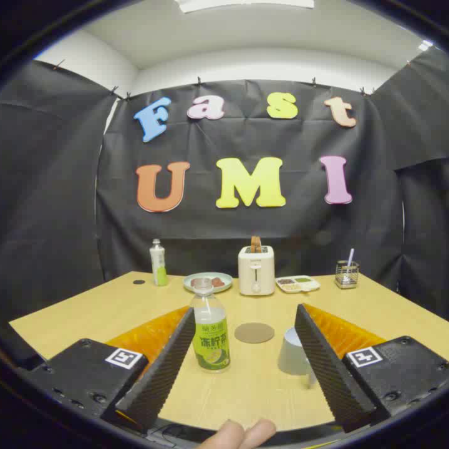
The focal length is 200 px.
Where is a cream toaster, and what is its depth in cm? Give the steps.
Location: (256, 262)
Opposite edges: (238, 270), (274, 270)
Apparent size = 274 - 238 = 36 px
Physical size ~ 11.9 cm
Distance = focal length * physical size / apparent size = 200 * 11.9 / 36 = 66.1 cm
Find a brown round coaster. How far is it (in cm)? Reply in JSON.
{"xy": [254, 332], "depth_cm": 40.9}
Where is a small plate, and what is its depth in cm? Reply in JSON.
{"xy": [209, 273], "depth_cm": 86.7}
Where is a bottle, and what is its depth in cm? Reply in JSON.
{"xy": [212, 340], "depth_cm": 25.0}
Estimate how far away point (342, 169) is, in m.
0.941
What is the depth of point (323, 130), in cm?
95.4
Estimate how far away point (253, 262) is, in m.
0.651
